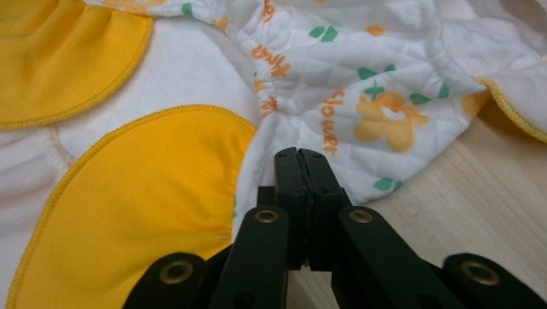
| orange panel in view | yes |
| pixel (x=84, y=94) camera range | 12.7cm |
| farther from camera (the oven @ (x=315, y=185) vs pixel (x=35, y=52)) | not in this picture |
